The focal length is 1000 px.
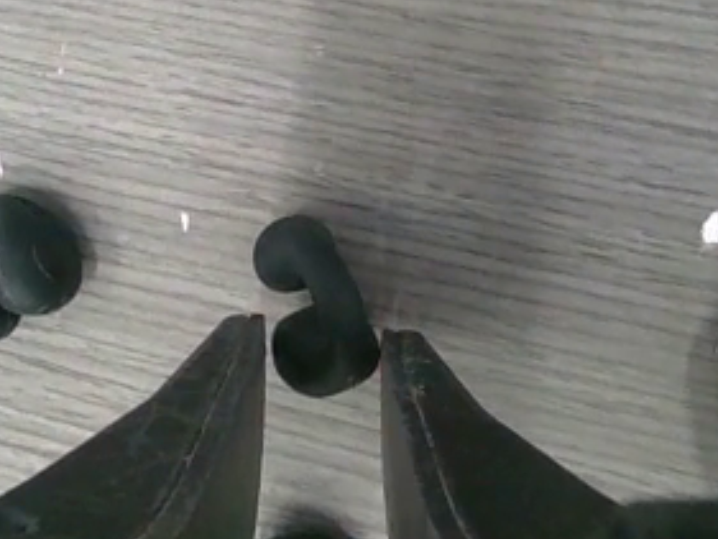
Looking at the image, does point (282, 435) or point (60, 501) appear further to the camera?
point (282, 435)

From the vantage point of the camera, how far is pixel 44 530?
2.92 inches

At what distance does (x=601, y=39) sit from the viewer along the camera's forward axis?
0.442 feet

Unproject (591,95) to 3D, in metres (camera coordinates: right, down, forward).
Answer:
(0.032, -0.024, 0.137)

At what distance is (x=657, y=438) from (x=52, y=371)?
0.103m

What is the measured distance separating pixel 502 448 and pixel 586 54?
62mm

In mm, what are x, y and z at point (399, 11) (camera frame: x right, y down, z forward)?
(6, -36, 140)

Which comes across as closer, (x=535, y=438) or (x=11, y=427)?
(x=535, y=438)

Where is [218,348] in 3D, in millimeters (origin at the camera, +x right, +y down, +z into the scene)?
(-19, 10, 133)

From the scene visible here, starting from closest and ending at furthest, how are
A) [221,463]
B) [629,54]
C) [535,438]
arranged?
[221,463], [629,54], [535,438]

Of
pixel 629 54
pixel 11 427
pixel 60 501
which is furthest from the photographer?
pixel 11 427

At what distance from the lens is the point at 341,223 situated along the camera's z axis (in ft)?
0.503

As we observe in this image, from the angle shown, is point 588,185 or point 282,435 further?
point 282,435

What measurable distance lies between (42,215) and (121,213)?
13mm

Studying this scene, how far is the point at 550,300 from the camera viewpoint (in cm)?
14.8

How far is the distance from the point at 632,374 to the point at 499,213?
31mm

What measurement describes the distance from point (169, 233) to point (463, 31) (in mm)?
58

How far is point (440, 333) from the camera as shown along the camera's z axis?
15.5 centimetres

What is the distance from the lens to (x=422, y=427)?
0.103 meters

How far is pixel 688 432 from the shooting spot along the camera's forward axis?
0.150 m

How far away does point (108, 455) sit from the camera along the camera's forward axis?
0.094 metres

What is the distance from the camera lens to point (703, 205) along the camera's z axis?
138 mm

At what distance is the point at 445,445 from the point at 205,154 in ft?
0.246
